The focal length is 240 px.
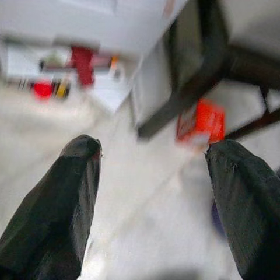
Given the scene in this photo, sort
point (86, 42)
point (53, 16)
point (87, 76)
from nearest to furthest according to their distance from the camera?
point (53, 16) → point (86, 42) → point (87, 76)

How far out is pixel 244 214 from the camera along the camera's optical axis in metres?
0.07

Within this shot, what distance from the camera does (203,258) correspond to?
2.519ft

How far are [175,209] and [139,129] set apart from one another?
0.28 metres

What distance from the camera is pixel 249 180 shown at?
0.233 feet

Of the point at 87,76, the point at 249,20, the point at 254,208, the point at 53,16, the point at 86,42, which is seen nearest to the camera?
the point at 254,208

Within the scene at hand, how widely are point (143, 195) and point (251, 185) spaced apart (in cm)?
69.2

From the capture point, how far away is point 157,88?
0.73 metres

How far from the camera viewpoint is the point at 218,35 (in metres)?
0.47

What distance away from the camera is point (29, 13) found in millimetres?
493

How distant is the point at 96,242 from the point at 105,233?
33mm

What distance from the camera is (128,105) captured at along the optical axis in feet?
2.65

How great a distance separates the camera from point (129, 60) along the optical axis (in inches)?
28.93

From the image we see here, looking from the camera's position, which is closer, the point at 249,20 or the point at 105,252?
the point at 249,20

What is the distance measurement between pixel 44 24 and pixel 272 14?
44.9 centimetres

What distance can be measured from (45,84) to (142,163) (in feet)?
1.24

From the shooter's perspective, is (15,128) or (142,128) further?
(142,128)

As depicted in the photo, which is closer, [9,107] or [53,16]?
[53,16]

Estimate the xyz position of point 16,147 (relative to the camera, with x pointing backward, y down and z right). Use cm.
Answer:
(-62.9, 2.0, -32.9)

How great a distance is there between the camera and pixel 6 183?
1.959ft

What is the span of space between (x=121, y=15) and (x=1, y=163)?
1.530 ft

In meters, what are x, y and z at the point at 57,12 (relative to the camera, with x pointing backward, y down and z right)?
(-0.496, -0.268, -0.173)

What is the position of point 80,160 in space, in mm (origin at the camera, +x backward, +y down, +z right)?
(-74, 6, -19)
